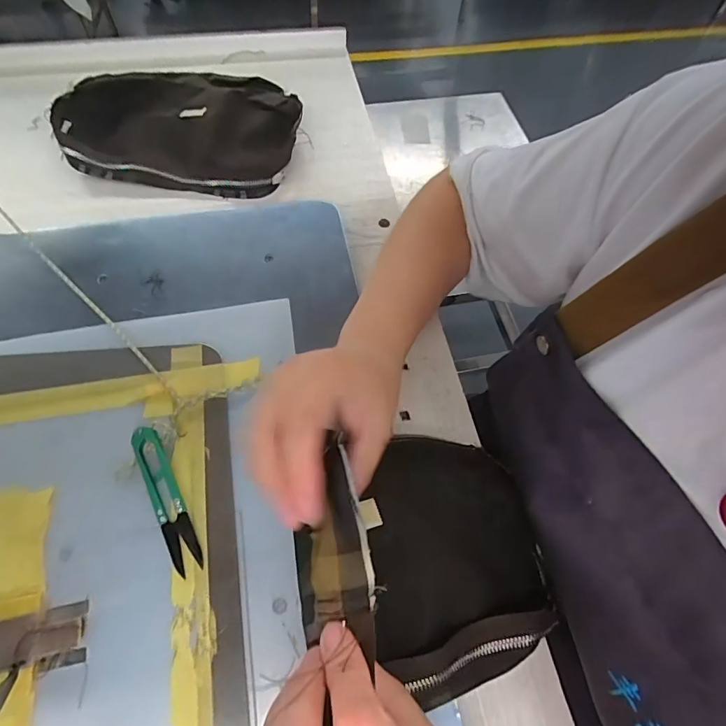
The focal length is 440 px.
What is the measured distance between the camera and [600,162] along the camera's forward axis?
0.822 feet

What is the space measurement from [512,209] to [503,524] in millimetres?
225

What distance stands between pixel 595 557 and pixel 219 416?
266 mm

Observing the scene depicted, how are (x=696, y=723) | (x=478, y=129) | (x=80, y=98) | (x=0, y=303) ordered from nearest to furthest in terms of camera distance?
1. (x=696, y=723)
2. (x=0, y=303)
3. (x=80, y=98)
4. (x=478, y=129)

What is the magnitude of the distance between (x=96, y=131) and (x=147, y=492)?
406 mm

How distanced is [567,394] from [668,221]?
0.099m

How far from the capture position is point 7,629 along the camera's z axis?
0.886 feet

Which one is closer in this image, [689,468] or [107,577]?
[689,468]

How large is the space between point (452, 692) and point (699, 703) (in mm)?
127

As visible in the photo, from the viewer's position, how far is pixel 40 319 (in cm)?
37.7

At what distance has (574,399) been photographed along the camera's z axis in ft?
0.815

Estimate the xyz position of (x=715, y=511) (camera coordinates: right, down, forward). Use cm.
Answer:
(16.2, 6.8, 20.3)

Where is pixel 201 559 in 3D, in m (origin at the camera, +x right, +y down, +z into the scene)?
(-0.108, 0.131, 0.296)

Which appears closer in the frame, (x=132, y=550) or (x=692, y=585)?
(x=692, y=585)

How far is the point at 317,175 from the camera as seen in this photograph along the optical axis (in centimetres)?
49.6

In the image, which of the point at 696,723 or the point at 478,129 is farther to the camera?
the point at 478,129

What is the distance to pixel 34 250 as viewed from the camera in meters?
0.401

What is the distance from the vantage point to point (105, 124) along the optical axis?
48.6 centimetres

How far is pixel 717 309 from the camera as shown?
0.202 metres

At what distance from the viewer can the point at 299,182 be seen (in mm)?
486

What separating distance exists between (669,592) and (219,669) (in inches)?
9.91

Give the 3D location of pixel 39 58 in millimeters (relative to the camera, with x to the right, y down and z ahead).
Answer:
(-434, -409, 592)

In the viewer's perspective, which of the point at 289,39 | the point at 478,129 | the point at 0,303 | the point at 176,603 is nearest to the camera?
the point at 176,603
